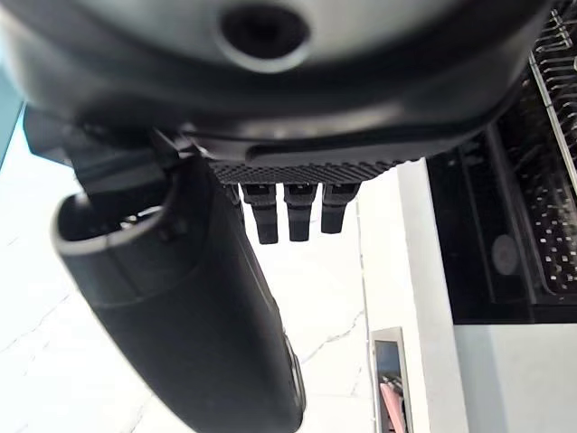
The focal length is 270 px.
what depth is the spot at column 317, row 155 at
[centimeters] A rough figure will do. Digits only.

6

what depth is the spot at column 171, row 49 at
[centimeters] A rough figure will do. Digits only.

4

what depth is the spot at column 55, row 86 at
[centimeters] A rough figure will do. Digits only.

4

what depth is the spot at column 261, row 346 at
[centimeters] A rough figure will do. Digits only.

7

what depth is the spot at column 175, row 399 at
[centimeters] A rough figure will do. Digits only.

6

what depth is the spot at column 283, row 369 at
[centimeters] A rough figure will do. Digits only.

8

